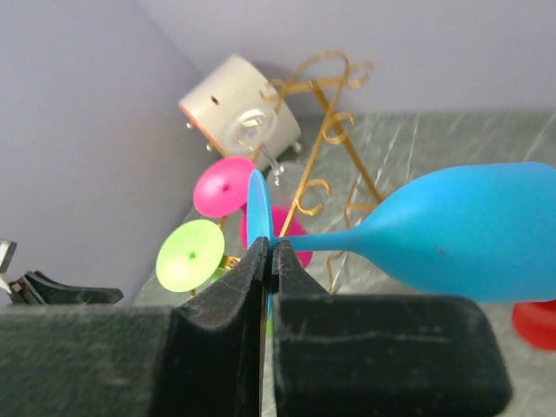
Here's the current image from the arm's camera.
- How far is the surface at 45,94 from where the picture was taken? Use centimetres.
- 72.4 cm
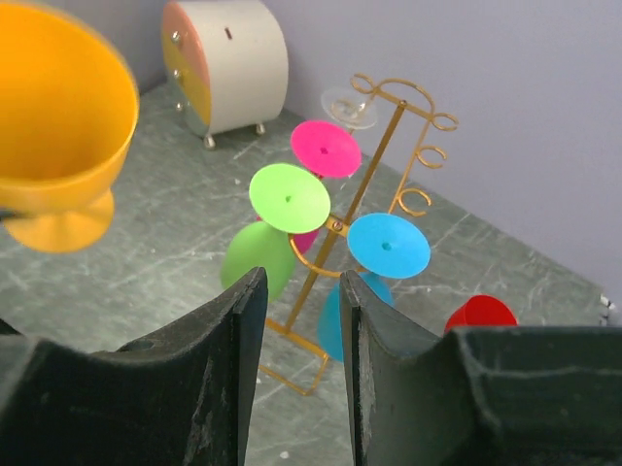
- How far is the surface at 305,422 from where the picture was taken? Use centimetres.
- 55.2 cm
